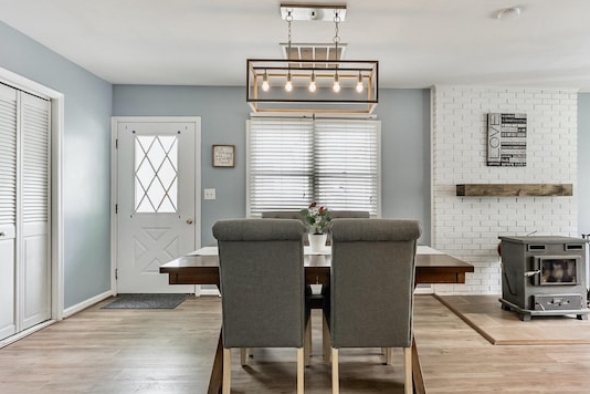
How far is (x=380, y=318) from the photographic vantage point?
2.00 m

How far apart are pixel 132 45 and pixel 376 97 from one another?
2.25m

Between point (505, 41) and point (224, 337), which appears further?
point (505, 41)

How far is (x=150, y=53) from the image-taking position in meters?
3.76

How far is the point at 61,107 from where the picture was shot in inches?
150

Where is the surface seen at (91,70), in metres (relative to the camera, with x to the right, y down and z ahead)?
(-2.08, -1.30, 4.29)

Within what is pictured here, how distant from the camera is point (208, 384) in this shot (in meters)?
2.43

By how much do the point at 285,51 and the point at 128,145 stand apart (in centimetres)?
230

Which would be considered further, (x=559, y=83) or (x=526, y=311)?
(x=559, y=83)

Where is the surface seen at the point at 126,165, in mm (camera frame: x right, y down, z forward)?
(-1930, -360, 4774)

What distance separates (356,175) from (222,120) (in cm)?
168

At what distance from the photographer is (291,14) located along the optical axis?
287 cm

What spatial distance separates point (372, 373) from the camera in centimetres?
252

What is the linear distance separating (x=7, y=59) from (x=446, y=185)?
14.1 feet

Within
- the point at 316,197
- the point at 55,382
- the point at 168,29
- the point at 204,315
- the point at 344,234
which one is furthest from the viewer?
the point at 316,197

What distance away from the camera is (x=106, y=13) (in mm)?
2972

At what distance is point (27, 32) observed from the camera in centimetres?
334

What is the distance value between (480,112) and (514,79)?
0.49 metres

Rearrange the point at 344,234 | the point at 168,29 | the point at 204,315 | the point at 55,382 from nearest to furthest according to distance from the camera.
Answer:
the point at 344,234, the point at 55,382, the point at 168,29, the point at 204,315

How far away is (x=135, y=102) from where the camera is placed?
4.79 m

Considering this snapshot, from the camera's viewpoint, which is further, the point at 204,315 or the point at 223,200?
the point at 223,200

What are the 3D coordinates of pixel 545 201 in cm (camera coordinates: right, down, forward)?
(293, 6, 460)

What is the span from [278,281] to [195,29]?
2.22 metres
